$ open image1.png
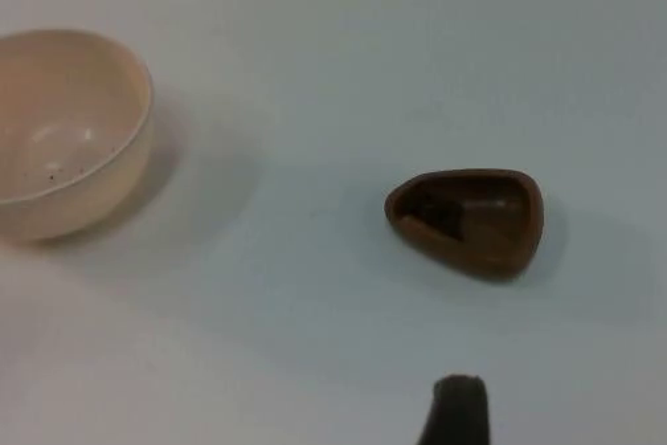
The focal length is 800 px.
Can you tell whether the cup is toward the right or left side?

right

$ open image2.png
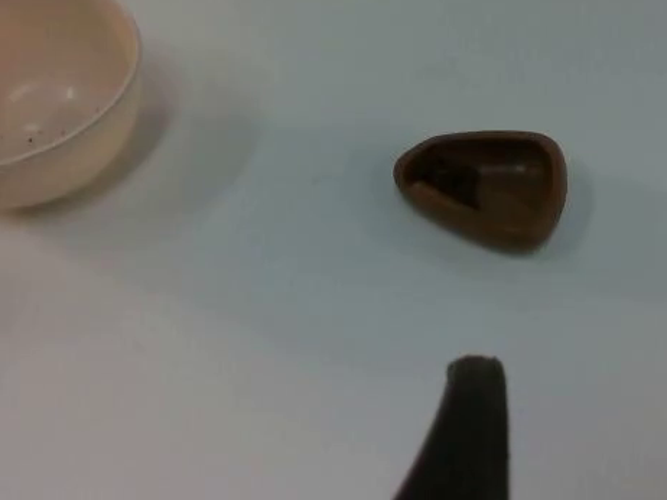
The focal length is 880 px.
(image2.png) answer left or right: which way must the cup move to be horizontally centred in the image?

left

